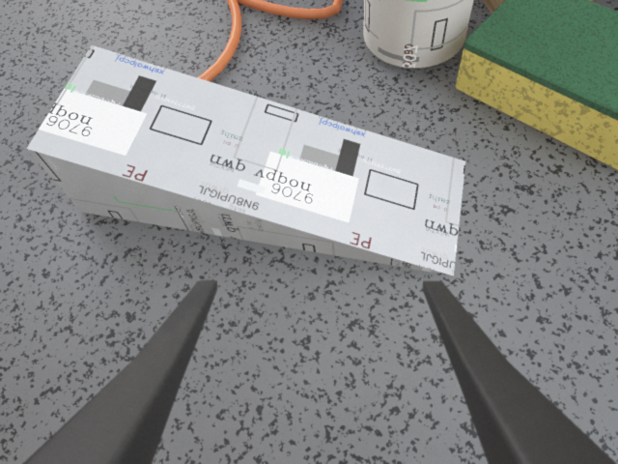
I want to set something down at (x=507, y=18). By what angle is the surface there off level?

0 degrees

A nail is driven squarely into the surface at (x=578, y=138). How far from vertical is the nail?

90 degrees

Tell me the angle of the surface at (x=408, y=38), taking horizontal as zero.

90 degrees

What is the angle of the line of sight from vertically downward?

30 degrees

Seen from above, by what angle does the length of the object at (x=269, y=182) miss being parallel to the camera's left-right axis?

13 degrees

